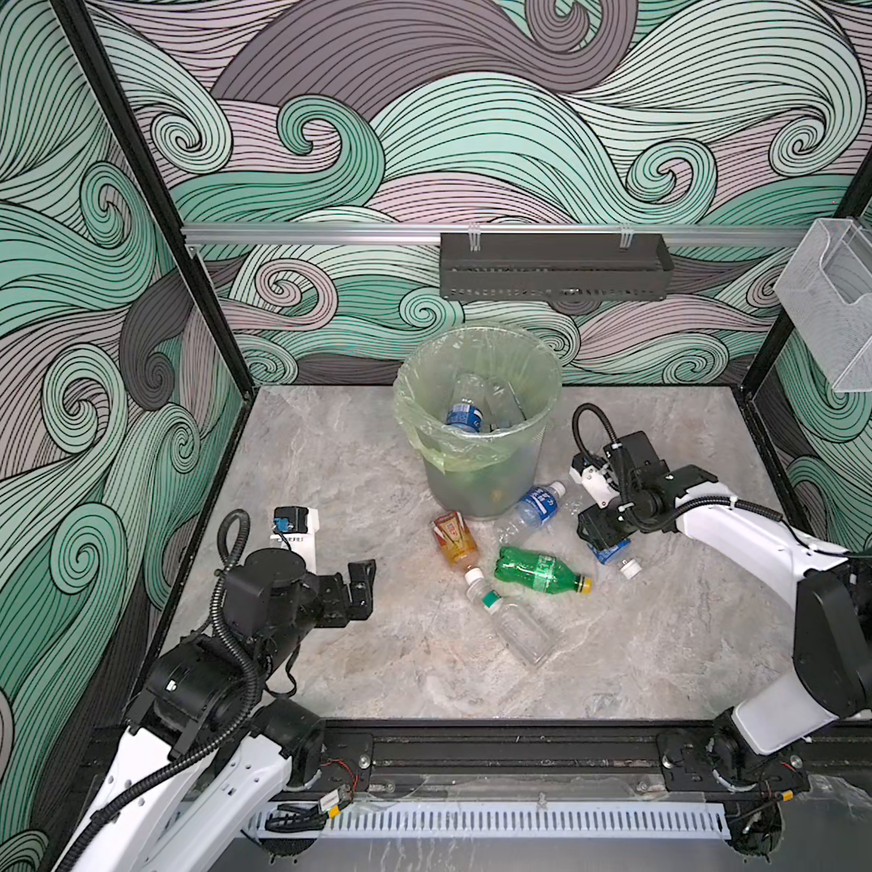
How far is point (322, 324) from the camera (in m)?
1.151
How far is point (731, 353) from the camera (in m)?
1.214
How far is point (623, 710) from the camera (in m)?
0.800
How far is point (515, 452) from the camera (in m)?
0.828
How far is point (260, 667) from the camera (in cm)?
48.2
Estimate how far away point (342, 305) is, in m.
1.111
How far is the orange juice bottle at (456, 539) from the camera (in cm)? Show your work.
True size ≈ 10.2 cm
Edges: (442, 514), (471, 564)
Apparent size = √((471 - 442)² + (564 - 514)²) = 58 px
Focal length ≈ 530 px
Depth = focal length · true size / apparent size = 530 · 10.2 / 58 = 93.2 cm
